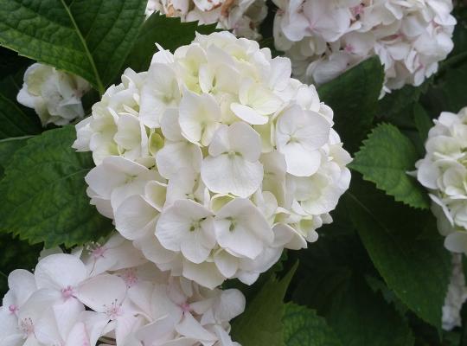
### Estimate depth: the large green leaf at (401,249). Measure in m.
Looks like 0.599 m.

